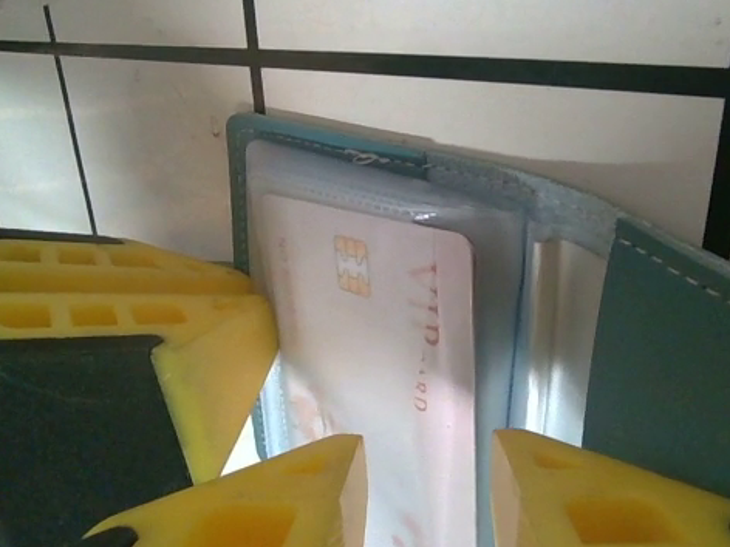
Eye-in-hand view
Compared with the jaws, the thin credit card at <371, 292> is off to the left.
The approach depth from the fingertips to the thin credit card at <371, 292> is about 4cm.
